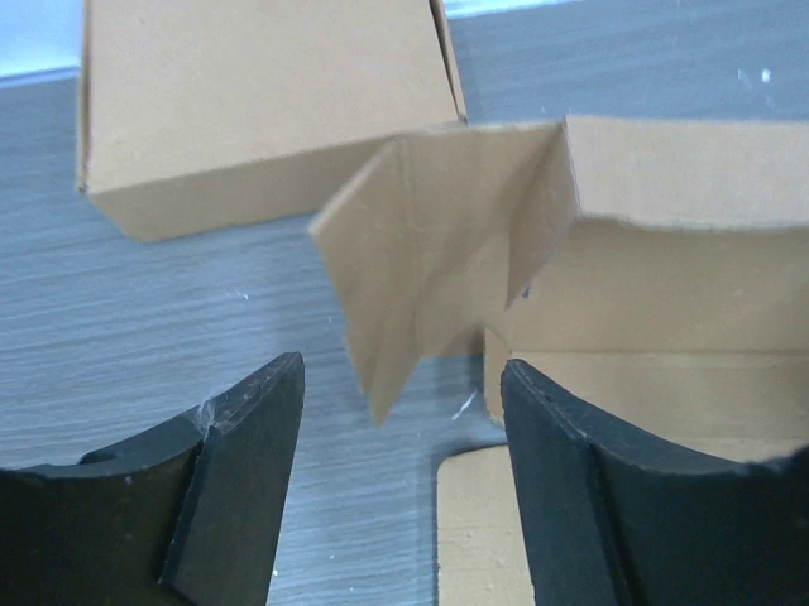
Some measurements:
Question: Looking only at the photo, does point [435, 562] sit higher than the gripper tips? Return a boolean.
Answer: False.

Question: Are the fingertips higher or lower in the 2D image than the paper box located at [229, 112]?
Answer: Lower.

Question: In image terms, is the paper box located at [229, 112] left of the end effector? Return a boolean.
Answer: True

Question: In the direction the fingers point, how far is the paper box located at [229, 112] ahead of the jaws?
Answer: 23.1 cm.

